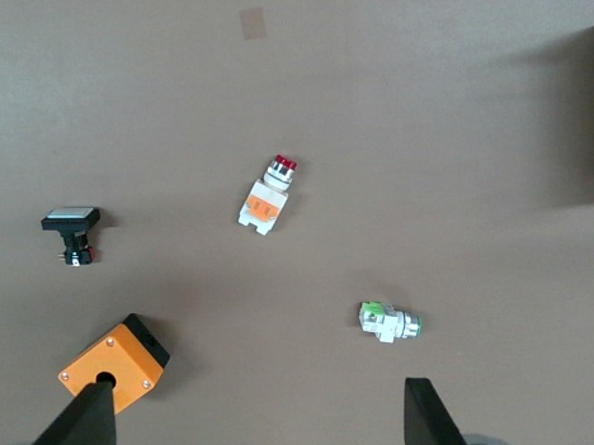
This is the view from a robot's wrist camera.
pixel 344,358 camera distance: 57.3 cm
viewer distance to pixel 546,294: 55.1 cm
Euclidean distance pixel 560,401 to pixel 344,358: 25.9 cm
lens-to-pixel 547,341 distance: 56.4 cm
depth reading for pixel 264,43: 49.2 cm
